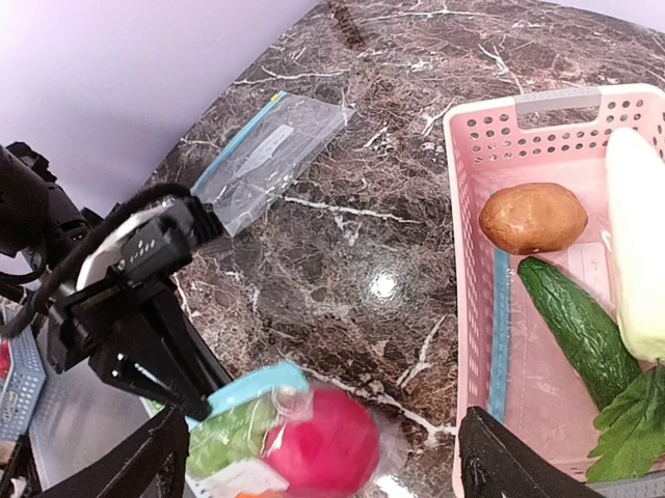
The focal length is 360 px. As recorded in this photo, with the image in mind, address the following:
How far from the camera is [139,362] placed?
184 mm

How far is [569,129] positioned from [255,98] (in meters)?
0.513

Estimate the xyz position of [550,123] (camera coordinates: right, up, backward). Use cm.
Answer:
(24.4, 13.5, -31.3)

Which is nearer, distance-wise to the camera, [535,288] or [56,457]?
[535,288]

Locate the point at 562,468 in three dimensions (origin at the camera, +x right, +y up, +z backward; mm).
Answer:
(168, -153, -177)

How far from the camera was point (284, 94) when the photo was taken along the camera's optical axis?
548mm

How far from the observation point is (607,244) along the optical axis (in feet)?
0.764

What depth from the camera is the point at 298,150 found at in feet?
1.511

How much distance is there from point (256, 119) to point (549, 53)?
0.448 m

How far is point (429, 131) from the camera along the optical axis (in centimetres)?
38.0

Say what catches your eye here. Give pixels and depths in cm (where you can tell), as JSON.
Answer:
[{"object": "white vegetable", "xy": [639, 239]}, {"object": "potato", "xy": [532, 218], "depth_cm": 22.5}, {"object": "bag", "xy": [296, 437], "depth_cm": 17.3}, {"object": "cucumber", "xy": [577, 327], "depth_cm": 19.8}]

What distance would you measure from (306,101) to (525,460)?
1.750 ft

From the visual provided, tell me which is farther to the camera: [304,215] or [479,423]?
[304,215]

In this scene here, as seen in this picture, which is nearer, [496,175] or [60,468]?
[496,175]

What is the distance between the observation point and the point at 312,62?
1.860 feet

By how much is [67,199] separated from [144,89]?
51.0cm

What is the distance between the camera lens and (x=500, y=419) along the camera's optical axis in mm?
221

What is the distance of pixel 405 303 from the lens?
0.306 m
